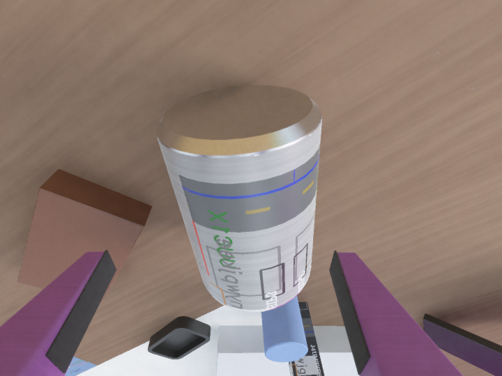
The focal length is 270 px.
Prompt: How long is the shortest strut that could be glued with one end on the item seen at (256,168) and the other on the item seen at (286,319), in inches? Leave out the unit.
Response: 2.7

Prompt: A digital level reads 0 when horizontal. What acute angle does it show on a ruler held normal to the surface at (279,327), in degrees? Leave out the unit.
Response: 0

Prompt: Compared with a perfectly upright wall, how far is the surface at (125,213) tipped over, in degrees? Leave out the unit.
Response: 0

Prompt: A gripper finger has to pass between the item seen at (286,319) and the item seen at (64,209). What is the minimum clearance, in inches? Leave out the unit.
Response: 4.9

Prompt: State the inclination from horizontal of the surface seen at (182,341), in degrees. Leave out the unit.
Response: 0

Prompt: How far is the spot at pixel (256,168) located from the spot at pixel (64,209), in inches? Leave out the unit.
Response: 5.5

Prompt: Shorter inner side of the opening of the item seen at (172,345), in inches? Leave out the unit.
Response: 1.4

